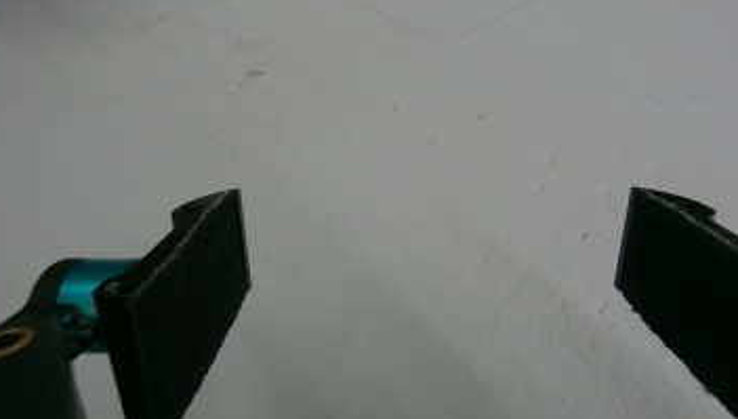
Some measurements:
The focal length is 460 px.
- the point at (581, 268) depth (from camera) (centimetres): 16.9
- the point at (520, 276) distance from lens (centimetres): 16.8
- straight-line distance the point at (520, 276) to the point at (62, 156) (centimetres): 21.0
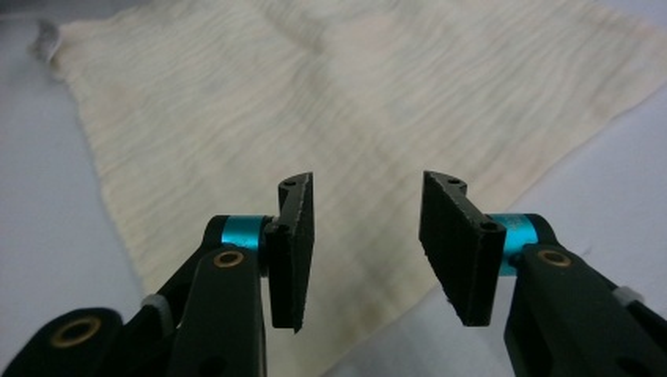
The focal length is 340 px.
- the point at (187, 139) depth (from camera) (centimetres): 18.7
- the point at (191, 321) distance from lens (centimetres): 5.4
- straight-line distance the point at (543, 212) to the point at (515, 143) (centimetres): 3.6
